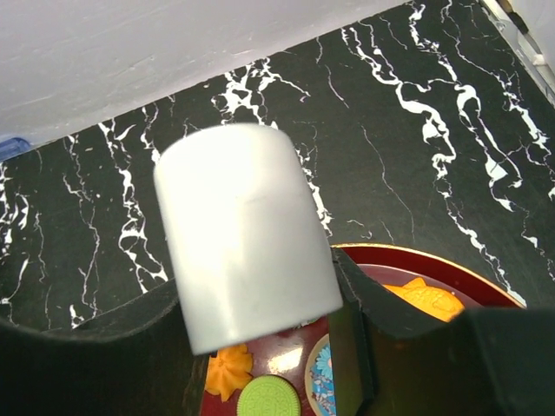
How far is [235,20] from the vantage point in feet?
1.16

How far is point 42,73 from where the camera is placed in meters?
0.35

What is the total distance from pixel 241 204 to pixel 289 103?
10.84 inches

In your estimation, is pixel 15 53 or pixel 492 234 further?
pixel 15 53

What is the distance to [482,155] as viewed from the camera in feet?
1.00

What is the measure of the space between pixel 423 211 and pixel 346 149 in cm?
8.5

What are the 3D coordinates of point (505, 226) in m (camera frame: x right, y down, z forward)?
(0.177, 0.014, 0.283)

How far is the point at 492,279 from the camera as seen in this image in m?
0.27

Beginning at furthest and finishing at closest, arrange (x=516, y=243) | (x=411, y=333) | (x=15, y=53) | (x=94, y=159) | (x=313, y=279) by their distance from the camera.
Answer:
(x=94, y=159)
(x=15, y=53)
(x=516, y=243)
(x=313, y=279)
(x=411, y=333)

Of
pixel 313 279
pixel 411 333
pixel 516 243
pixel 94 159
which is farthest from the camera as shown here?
pixel 94 159

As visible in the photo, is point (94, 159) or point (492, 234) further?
point (94, 159)

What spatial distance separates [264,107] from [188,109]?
77mm

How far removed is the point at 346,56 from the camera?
364 mm

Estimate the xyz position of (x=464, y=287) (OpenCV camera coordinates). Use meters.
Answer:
(0.131, 0.055, 0.256)

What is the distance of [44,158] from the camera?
15.30 inches

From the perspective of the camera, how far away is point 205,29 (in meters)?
0.35

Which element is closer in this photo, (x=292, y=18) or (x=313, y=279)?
(x=313, y=279)

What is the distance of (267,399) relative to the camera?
0.26 meters

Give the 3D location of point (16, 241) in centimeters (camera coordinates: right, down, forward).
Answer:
(-24.3, 3.2, 36.0)

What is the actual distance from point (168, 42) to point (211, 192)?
0.992 feet

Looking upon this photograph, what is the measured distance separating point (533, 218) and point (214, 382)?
272 millimetres

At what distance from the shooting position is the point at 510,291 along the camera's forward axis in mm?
267

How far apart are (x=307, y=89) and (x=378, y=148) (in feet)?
0.30
